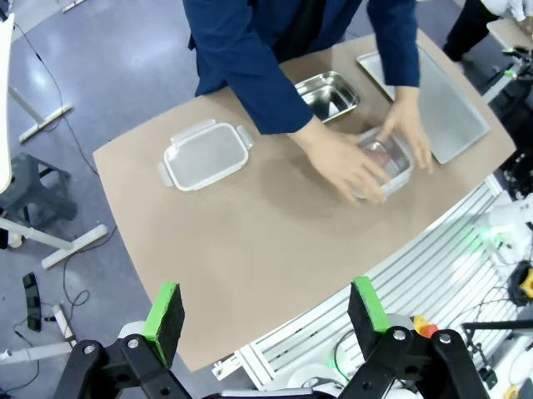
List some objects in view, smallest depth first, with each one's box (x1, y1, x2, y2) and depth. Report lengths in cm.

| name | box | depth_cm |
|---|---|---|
| black plastic part | [461, 319, 533, 335] | 61.6 |
| black plastic part | [480, 367, 498, 390] | 63.3 |
| clear plastic lid | [163, 120, 252, 191] | 70.1 |
| stainless steel container | [354, 127, 414, 199] | 70.8 |
| silver metal tray | [295, 71, 360, 122] | 77.9 |
| silver metal tray | [357, 46, 490, 164] | 78.2 |
| gray plastic stool | [0, 153, 77, 229] | 111.1 |
| black plastic part | [22, 273, 42, 332] | 135.8 |

